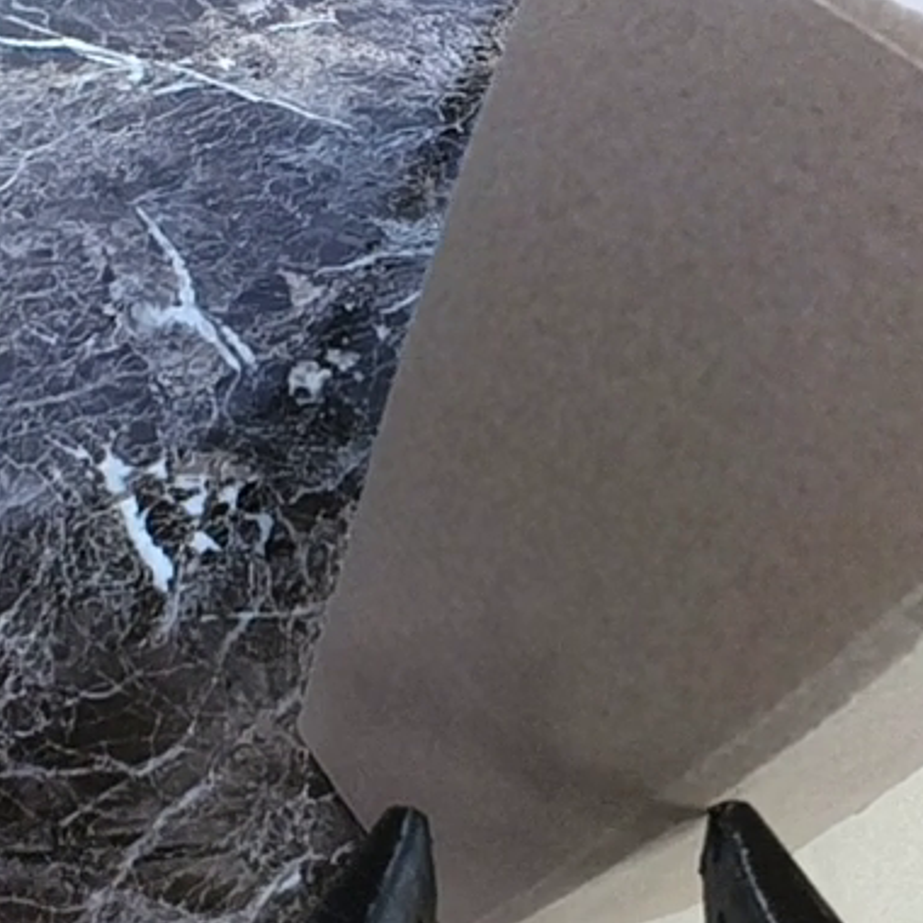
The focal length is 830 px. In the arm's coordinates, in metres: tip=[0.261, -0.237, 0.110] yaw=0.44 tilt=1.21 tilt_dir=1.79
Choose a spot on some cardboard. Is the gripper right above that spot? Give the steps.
Cardboard: pixel (819, 387)
Spot straight below the gripper: (352, 910)
Error right in the image: about -0.010 m, ignoring height (the point only appears right of the landing spot because of the viewpoint)
Error up in the image: about 0.024 m
Image right, in the arm's axes = (cos(yaw), sin(yaw)) = (cos(0.44), sin(0.44)) = (0.905, 0.426)
Image up, in the arm's axes = (-sin(yaw), cos(yaw)) = (-0.426, 0.905)
Move = error right * image right + error up * image up = -0.010 * (0.905, 0.426) + 0.024 * (-0.426, 0.905) = (-0.019, 0.017) m
Goal = tip + move = (0.261, -0.237) + (-0.019, 0.017) = (0.242, -0.220) m
Distance to move = sqrt((-0.019)^2 + 0.017^2) = 0.025 m
Lined up (within 0.02 m)? 0.025 >= 0.02, so no
